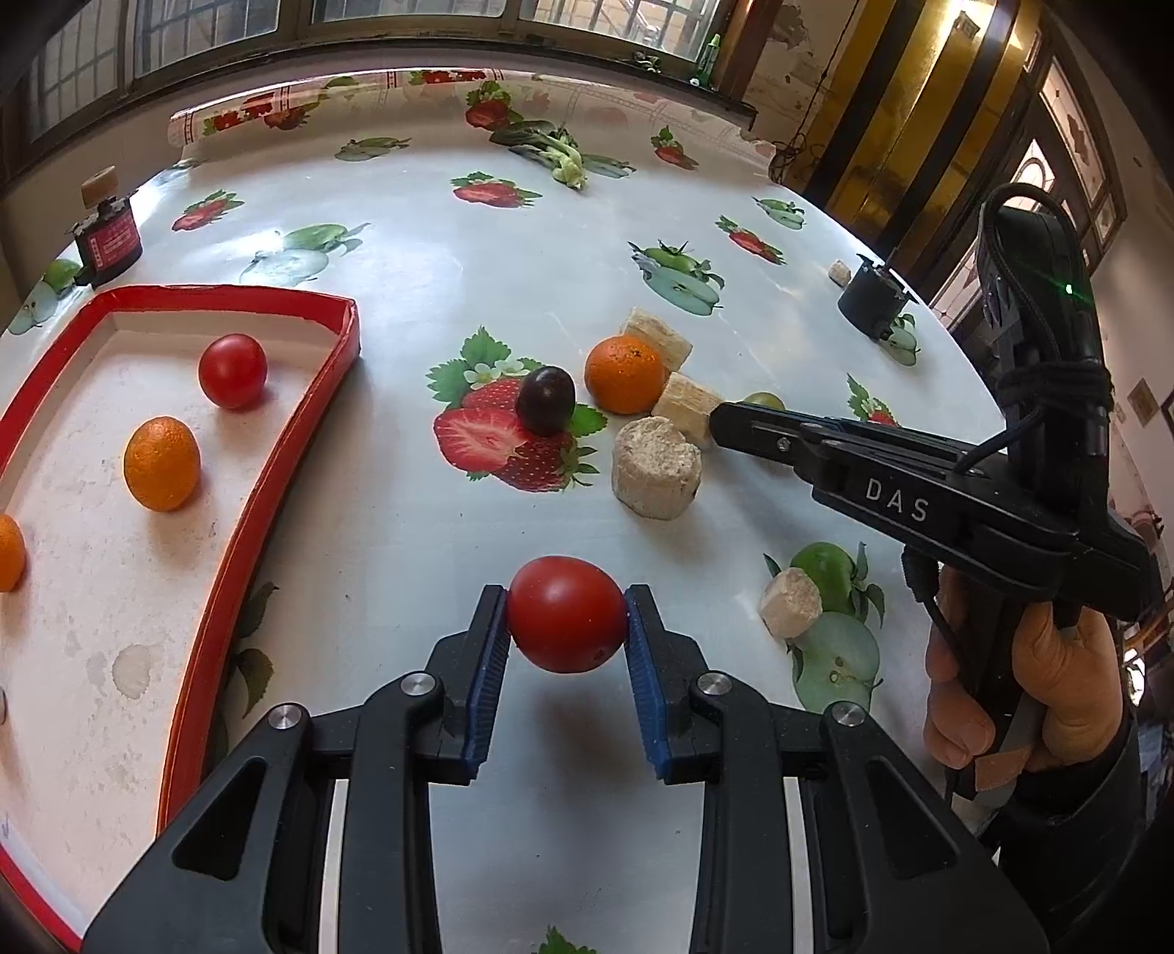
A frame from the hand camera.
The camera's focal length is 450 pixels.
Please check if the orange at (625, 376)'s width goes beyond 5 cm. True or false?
False
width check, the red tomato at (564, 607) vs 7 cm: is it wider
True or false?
False
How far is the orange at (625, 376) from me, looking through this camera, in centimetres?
19.1
